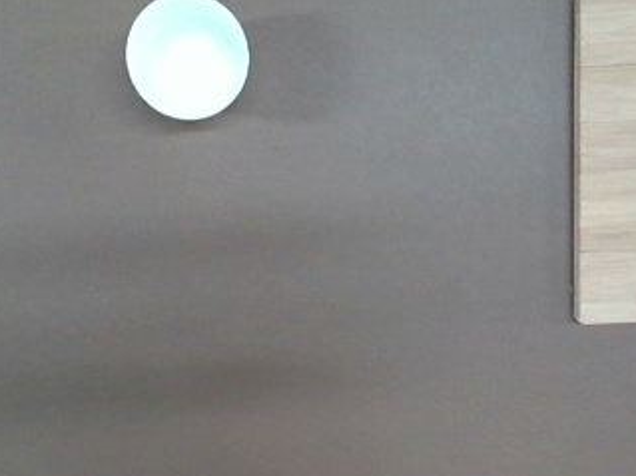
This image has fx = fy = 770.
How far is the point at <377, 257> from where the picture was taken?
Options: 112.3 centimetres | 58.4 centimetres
58.4 centimetres
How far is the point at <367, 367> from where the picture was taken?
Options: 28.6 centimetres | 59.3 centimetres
59.3 centimetres
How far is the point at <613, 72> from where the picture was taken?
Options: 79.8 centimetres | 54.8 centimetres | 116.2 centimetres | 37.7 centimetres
54.8 centimetres
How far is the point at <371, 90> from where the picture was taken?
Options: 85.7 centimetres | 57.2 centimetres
57.2 centimetres
